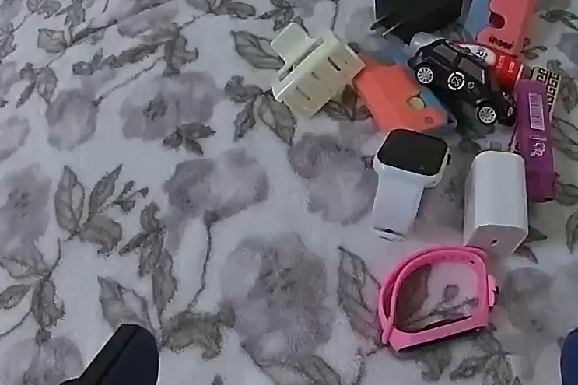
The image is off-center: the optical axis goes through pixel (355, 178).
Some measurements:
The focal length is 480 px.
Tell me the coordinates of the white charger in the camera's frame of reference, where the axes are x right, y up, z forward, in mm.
66, -14, 222

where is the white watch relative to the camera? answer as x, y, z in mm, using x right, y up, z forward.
27, 15, 230

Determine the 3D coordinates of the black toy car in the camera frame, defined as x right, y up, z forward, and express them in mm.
51, 75, 274

